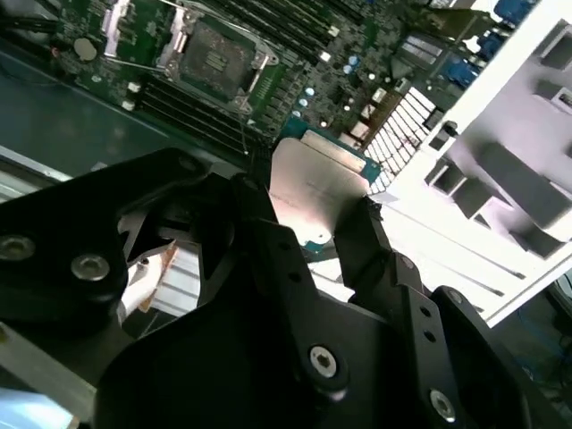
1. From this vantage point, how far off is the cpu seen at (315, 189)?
about 5.8 inches
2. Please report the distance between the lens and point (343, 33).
about 12.8 inches
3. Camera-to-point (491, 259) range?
about 19.2 inches
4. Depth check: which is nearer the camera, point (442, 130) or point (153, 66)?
point (442, 130)
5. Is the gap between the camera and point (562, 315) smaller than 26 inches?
no
